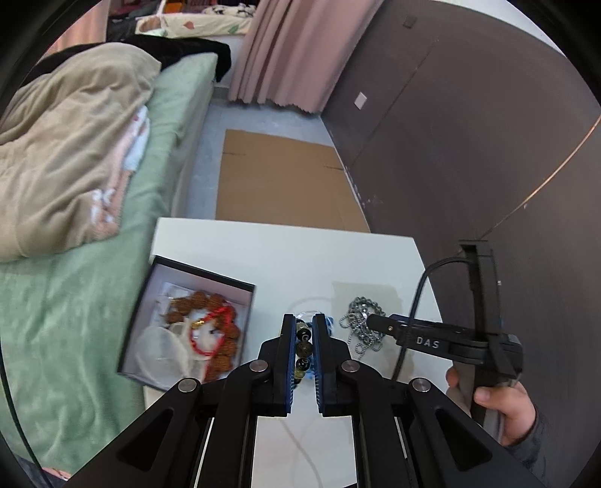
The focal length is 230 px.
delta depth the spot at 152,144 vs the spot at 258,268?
around 4.7 centimetres
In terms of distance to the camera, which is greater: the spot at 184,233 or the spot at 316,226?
the spot at 316,226
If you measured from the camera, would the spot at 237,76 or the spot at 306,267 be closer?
the spot at 306,267
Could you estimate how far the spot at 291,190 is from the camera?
around 101.2 centimetres
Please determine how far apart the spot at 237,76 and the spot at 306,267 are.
around 140.1 centimetres
